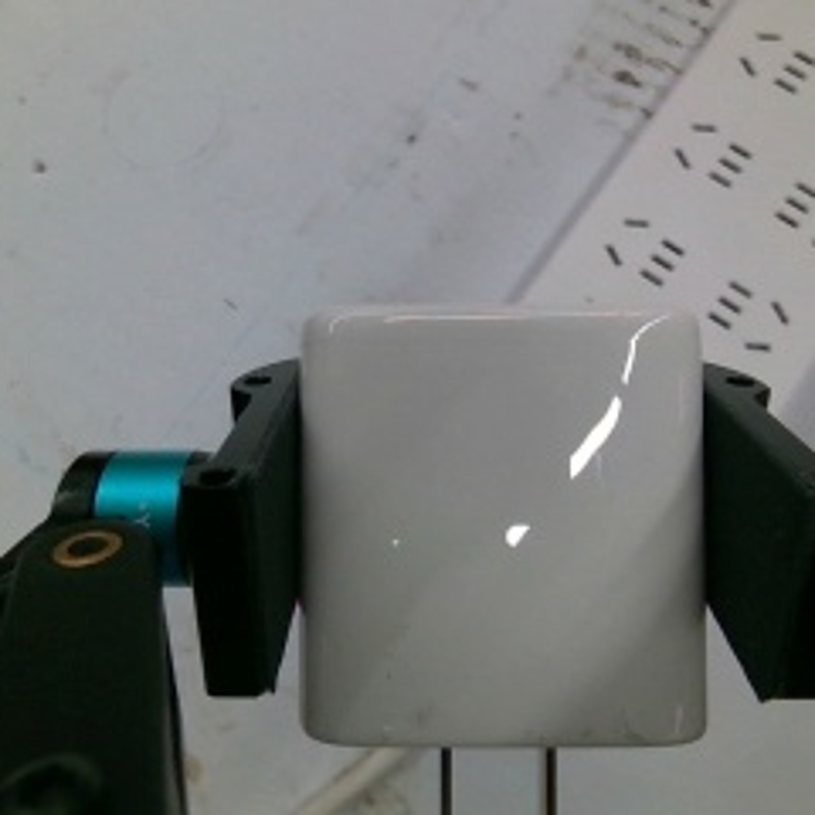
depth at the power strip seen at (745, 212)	241 mm
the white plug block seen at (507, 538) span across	49 mm
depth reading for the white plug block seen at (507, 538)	89 mm
